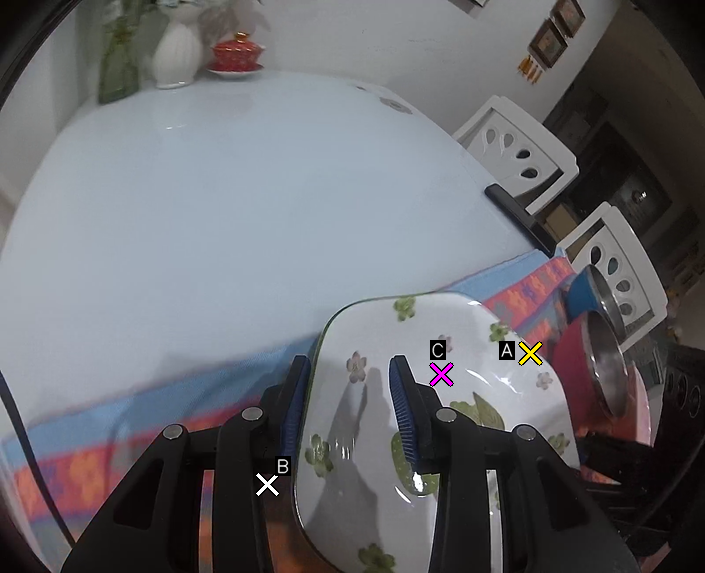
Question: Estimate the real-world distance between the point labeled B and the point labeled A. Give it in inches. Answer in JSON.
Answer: {"estimate_in": 7.5}

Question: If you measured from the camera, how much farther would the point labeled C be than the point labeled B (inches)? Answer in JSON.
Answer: {"estimate_in": 2.4}

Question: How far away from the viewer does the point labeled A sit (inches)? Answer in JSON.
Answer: {"estimate_in": 6.5}

